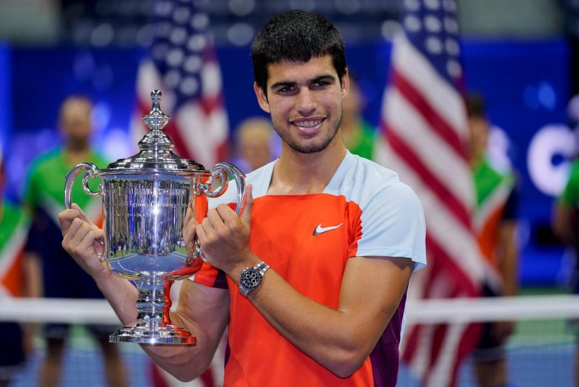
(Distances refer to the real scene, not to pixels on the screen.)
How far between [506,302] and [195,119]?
2337mm

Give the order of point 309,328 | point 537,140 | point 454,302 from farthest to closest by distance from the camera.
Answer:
point 537,140, point 454,302, point 309,328

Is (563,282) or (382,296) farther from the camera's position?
(563,282)

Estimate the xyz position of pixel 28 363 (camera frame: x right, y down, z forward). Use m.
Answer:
(-1.90, 1.24, 12.32)

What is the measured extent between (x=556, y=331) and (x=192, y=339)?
40.9 feet

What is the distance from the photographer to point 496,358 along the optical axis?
11078 mm

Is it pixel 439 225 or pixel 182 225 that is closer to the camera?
pixel 182 225

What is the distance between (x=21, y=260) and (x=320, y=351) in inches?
352

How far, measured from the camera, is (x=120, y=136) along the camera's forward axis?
76.6ft

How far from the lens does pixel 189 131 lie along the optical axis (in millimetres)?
10516

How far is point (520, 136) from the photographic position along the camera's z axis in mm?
23484

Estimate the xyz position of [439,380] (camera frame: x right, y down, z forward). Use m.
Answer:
(0.85, 1.05, 9.59)

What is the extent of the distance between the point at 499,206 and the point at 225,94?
1126cm

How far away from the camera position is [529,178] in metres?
23.6

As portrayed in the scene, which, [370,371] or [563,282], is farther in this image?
[563,282]

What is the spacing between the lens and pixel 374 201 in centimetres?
448

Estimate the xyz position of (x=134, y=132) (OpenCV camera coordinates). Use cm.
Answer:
(-96, -38, 1059)

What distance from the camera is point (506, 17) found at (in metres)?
27.7

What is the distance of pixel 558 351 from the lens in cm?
1623

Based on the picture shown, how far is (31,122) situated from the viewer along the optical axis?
22891 mm

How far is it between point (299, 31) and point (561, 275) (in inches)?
786

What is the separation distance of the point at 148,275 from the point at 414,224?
74 centimetres

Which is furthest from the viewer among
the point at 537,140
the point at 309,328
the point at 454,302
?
the point at 537,140
